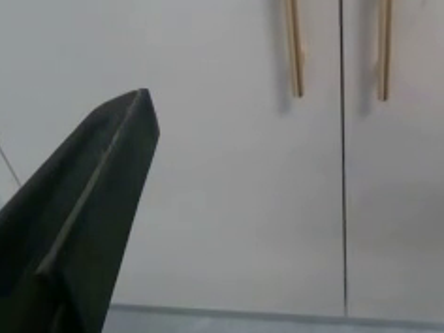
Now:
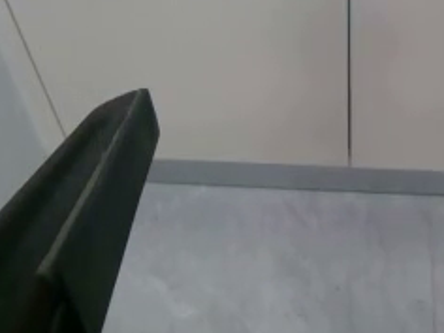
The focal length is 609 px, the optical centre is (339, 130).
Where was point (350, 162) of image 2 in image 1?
[346, 310]
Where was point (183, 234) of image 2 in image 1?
out of view
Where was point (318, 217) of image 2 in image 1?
out of view
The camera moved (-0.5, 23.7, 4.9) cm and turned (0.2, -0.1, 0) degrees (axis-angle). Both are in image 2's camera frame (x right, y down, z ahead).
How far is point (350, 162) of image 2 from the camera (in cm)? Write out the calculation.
Match in image 1: (346, 310)
Lens distortion: small
Without the rotation = (346, 310) rotated by (-0.2, 0.1, 0) degrees = (347, 312)
Parallax in y = 312 - 162 = 150 px
Pixels from centre = 312 - 130 = 182 px
Depth = (focal length × move down - pixels from centre × move ahead) / parallax = (609 × 23.7 - 182 × 4.9) / 150 = (14433.3 - 891.8) / 150 = 13541.5 / 150 = 90.3 cm
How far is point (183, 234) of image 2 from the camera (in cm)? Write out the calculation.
Match in image 1: out of view, so can't triangulate
Depth by eye ≈ 95.3 cm
